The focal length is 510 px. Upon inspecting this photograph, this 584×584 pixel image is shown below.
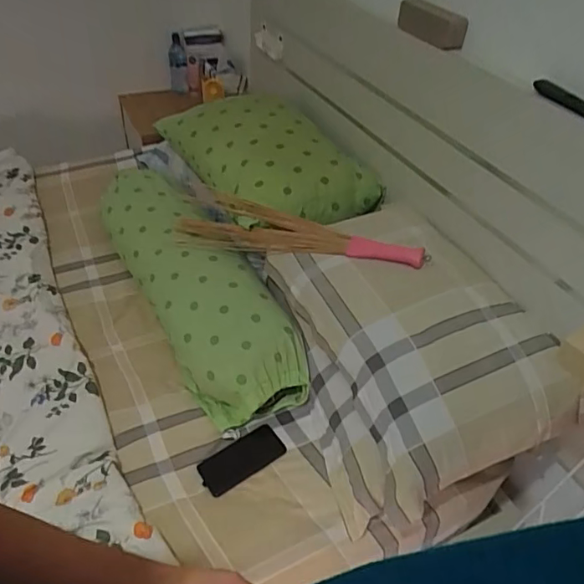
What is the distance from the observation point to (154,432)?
102.6 centimetres

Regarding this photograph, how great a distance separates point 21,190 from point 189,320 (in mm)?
876

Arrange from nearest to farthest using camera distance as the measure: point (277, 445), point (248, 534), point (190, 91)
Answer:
point (248, 534) → point (277, 445) → point (190, 91)

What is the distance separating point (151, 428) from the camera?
1.033m

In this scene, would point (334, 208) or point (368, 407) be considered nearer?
point (368, 407)

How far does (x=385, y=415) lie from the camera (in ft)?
2.960

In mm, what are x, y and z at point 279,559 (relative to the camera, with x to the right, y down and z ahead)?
(-21, 459, 873)

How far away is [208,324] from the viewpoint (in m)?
1.082

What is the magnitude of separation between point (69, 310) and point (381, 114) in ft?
2.936

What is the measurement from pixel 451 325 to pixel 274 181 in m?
0.565

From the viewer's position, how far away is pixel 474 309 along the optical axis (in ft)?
3.164

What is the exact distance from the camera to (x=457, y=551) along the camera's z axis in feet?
1.218

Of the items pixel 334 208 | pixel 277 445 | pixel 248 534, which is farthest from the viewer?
pixel 334 208

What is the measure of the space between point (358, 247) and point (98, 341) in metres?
0.642

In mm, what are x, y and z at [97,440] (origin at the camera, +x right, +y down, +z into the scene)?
(-377, 288, 988)

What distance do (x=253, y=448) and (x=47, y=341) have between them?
52.9 cm

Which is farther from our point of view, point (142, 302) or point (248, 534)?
point (142, 302)

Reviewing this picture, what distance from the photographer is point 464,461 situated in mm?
863

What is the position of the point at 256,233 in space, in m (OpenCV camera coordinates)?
(-0.082, -0.137, 1.190)

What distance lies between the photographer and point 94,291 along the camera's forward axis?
1.311 meters

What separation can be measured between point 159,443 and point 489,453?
0.622 m

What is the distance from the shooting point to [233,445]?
1.000 m

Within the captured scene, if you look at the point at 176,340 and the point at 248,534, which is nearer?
the point at 248,534
